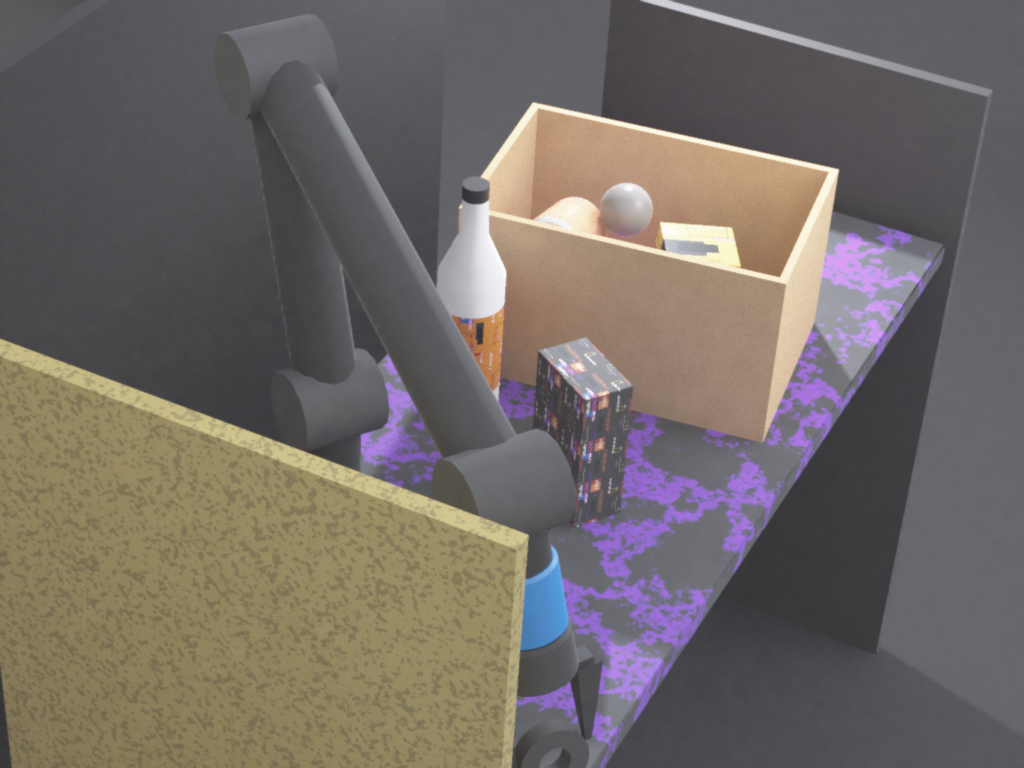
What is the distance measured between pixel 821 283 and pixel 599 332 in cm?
41.0

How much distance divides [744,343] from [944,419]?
146.6 cm

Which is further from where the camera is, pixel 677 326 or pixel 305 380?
pixel 677 326

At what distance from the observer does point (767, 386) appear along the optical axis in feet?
8.442

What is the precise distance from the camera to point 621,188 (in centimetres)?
267.1

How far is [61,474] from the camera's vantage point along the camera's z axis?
6.426ft

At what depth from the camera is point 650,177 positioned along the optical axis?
2.770m

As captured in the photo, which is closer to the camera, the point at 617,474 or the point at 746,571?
the point at 617,474

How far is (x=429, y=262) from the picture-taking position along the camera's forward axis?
3.389 metres

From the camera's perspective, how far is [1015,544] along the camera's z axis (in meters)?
3.671

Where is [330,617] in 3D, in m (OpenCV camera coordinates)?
(-0.150, 0.193, 1.893)

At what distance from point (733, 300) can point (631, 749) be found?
0.963 m

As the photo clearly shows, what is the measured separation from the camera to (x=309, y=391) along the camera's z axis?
7.440ft

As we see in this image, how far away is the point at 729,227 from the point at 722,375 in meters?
0.261

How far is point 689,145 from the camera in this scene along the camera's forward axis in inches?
107.35

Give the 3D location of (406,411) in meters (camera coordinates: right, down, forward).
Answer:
(-0.121, 0.032, 2.632)

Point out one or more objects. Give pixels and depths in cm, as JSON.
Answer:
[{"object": "box", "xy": [586, 423], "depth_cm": 239.6}]

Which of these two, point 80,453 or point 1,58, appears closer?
point 80,453
